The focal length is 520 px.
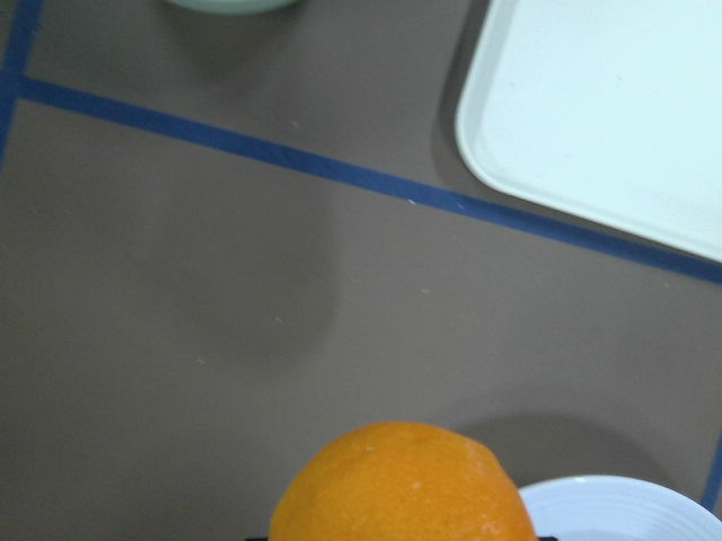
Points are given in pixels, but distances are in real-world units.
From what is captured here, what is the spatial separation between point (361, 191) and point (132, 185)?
0.353 feet

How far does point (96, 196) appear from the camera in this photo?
9.53 inches

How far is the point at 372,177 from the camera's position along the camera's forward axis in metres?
0.257

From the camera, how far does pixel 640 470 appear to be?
287mm

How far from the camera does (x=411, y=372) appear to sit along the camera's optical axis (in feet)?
0.877

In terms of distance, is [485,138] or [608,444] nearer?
[485,138]

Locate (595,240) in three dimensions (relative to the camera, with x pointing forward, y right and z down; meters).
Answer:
(0.275, 0.123, -0.017)

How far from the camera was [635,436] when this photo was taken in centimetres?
28.6

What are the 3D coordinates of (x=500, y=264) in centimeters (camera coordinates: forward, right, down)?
(26.9, 7.2, -0.4)

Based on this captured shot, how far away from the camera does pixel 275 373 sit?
25.9 centimetres

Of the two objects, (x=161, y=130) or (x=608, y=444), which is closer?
(x=161, y=130)

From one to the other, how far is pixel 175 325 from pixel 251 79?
4.81 inches

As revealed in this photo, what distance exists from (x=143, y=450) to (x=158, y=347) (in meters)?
0.051

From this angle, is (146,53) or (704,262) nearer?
(146,53)

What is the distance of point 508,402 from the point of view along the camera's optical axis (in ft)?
0.902

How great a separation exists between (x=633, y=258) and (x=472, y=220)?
0.091 meters

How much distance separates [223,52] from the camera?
24.5cm

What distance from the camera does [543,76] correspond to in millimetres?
262

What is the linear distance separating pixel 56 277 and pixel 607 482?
0.902 ft

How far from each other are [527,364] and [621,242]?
81 millimetres

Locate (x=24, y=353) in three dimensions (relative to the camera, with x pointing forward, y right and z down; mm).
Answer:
(242, -156, 38)
